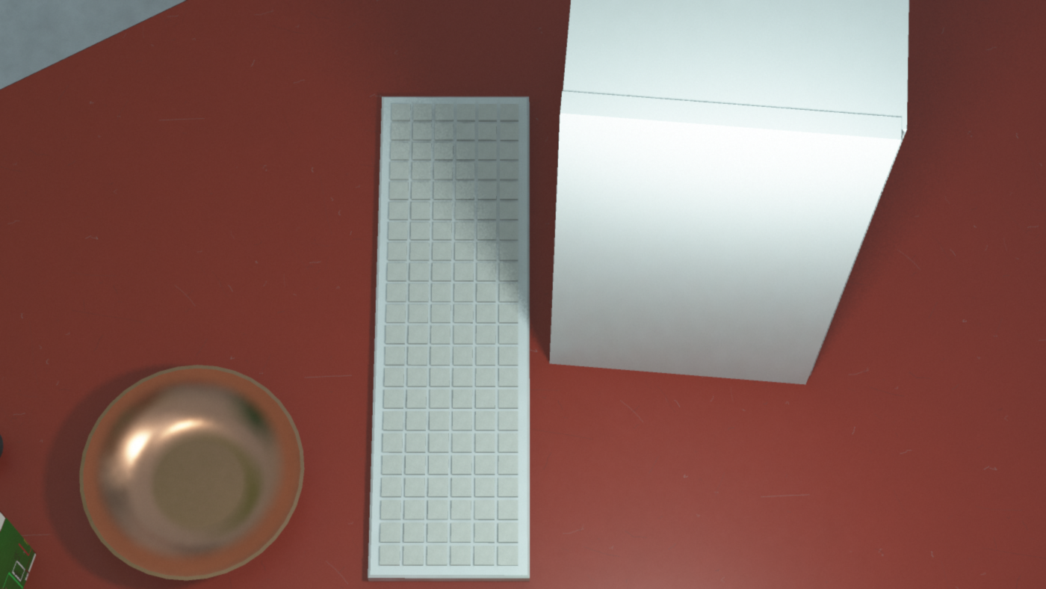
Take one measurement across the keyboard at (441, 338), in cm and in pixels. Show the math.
Actual size ≈ 12.9 cm
Edges: (375, 338), (529, 338)
Apparent size = 529 − 375 = 154 px
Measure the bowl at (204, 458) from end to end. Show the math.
Actual size ≈ 17.9 cm
Edges: (112, 551), (271, 392)
Apparent size = √((271 − 112)² + (551 − 392)²) = 225 px
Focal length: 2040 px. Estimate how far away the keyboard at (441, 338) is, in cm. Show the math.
Depth = focal length × actual size / apparent size = 2040 × 12.9 / 154 = 170.9 cm
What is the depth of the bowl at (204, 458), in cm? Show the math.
Depth = focal length × actual size / apparent size = 2040 × 17.9 / 225 = 162.3 cm
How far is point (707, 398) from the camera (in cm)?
170.7
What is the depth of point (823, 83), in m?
1.302
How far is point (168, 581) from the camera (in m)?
1.647
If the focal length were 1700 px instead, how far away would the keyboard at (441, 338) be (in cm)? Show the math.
Depth = focal length × actual size / apparent size = 1700 × 12.9 / 154 = 142.4 cm
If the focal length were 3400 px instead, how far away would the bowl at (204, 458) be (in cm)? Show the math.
Depth = focal length × actual size / apparent size = 3400 × 17.9 / 225 = 270.5 cm
